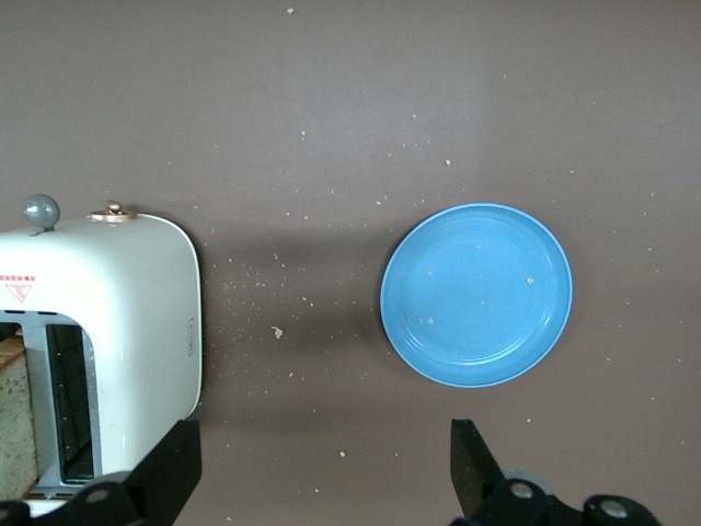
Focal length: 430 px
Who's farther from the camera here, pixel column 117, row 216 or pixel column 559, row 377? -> pixel column 559, row 377
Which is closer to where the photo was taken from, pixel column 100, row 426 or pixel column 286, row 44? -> pixel column 100, row 426
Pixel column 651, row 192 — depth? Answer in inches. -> 17.4
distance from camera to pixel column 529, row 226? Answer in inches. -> 16.9
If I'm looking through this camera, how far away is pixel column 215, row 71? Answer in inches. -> 16.1
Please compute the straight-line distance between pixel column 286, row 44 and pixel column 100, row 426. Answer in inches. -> 14.3
